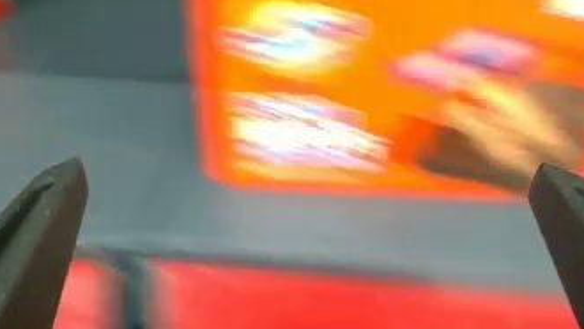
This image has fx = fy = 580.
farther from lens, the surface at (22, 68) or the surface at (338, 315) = surface at (22, 68)
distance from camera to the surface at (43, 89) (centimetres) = 34
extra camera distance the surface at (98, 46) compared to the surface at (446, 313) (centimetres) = 16
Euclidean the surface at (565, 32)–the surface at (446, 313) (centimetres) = 12
